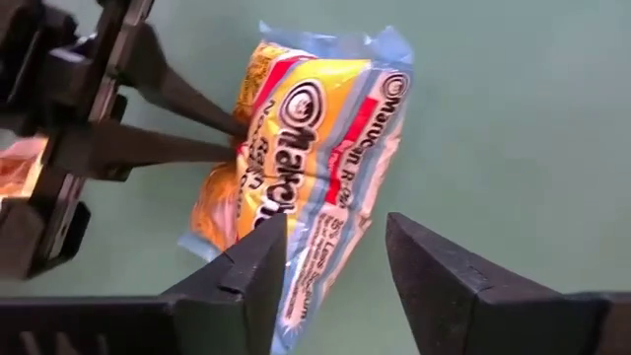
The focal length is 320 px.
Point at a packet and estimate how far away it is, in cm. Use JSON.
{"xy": [320, 105], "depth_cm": 15.1}
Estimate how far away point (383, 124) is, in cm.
15.2
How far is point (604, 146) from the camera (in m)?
0.14
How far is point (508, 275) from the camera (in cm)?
6.6
